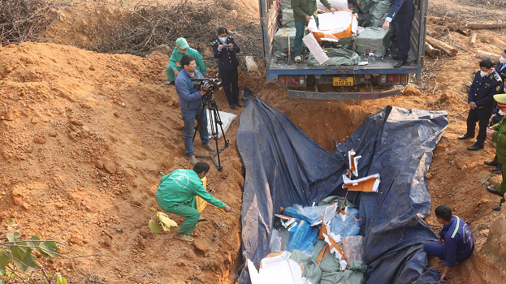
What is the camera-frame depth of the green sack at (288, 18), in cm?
689.8
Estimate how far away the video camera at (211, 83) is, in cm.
537.1
